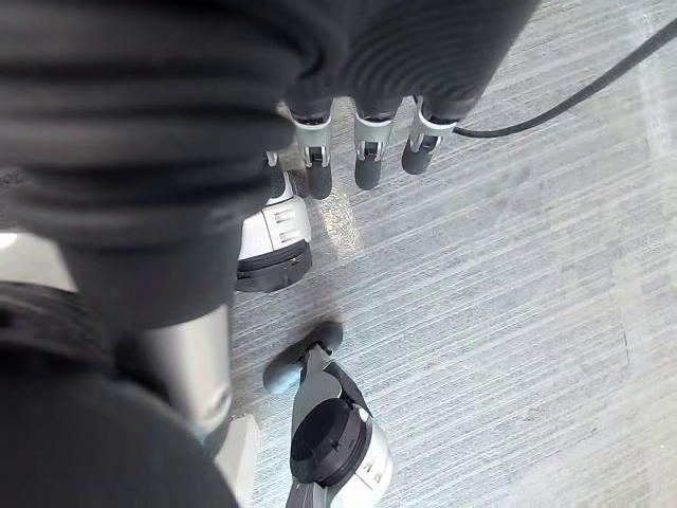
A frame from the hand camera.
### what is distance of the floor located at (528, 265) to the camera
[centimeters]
Estimated at 68.3 cm.

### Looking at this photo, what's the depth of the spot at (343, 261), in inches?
The depth is 24.7 in.

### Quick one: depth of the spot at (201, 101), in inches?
Somewhere near 2.6 in.

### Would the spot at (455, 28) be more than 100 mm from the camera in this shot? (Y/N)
N.

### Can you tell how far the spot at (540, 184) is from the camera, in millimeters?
652 mm from the camera.

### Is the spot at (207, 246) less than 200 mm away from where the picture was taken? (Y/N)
Y.

